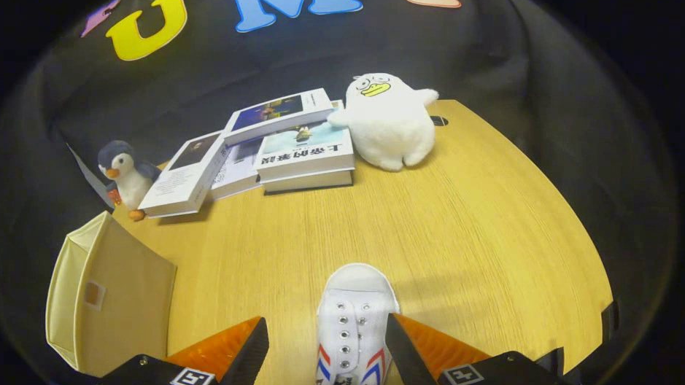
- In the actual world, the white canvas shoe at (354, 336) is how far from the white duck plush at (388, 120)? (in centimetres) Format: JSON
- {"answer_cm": 34.6}
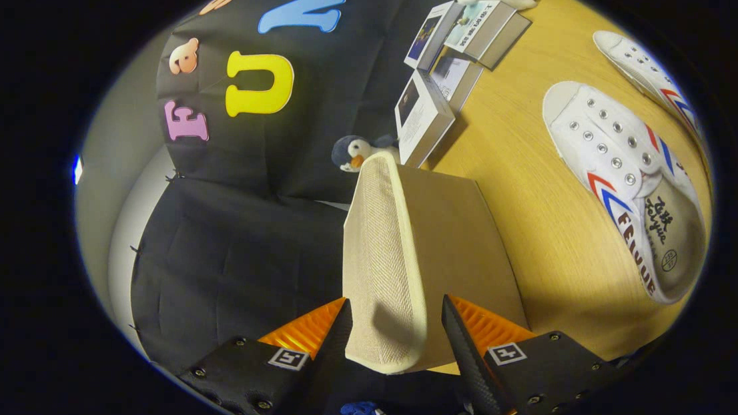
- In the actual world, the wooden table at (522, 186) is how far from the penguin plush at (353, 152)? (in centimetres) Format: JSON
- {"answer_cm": 38.6}
